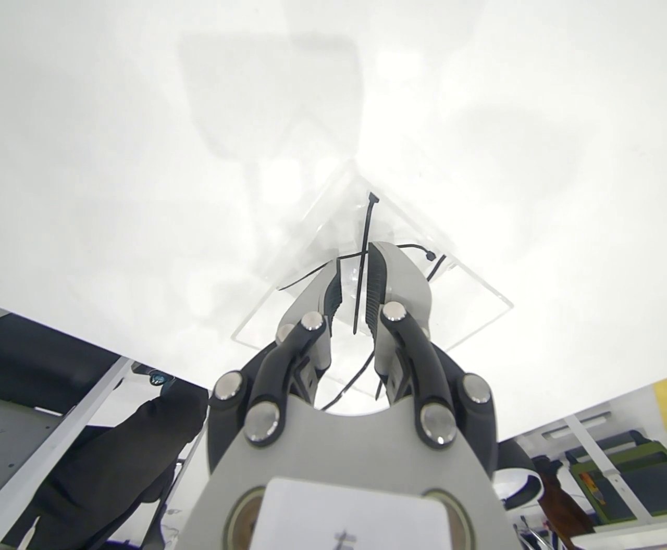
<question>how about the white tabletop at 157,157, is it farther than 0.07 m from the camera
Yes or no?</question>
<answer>yes</answer>
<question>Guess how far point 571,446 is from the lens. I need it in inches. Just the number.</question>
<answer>71.7</answer>
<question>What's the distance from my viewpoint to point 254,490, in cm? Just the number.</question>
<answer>4.8</answer>
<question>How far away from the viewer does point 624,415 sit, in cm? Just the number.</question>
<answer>161.7</answer>
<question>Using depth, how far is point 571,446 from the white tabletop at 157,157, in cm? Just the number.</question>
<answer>292.6</answer>
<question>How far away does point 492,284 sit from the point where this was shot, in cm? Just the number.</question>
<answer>15.4</answer>
